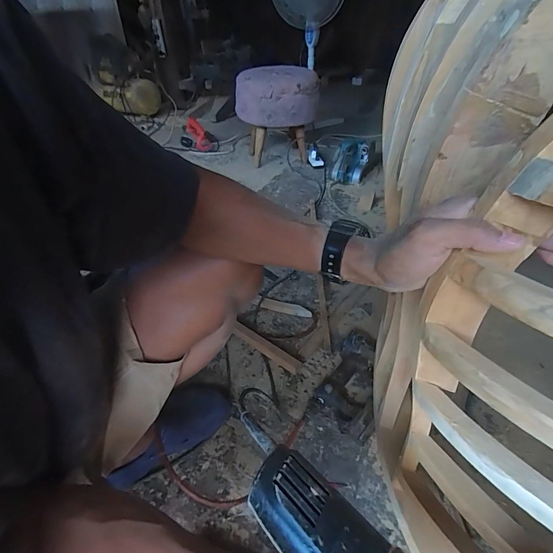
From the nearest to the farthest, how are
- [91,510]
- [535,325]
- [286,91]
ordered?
[535,325]
[91,510]
[286,91]

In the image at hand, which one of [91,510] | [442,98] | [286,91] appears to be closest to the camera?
[91,510]

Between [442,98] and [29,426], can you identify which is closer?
[29,426]

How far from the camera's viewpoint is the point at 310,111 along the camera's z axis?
1.573 meters

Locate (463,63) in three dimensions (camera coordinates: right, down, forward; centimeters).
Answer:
(17.6, -20.0, 32.3)

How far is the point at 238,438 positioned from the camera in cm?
67.6

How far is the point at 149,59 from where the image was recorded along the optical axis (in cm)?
241.2

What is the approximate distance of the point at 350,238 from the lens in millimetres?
317

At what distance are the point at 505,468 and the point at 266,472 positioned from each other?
192mm

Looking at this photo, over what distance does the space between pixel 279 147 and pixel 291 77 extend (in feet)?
1.457

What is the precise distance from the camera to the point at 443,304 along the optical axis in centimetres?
29.6

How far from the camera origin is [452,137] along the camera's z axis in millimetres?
297

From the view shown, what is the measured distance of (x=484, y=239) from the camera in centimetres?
23.9

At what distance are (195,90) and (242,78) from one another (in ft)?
3.279

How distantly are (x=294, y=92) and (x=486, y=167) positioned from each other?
1376 mm

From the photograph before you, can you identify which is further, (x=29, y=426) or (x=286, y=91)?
(x=286, y=91)

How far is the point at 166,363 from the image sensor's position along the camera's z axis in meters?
0.430

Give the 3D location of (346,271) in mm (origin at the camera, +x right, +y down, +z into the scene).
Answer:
(65, -5, 319)

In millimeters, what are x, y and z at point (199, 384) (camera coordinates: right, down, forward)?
(-169, 239, 759)

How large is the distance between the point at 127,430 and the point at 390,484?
1.195 ft

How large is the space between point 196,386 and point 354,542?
1.825ft

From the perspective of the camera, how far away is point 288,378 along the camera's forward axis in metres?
0.784

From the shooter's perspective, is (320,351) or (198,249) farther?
(320,351)
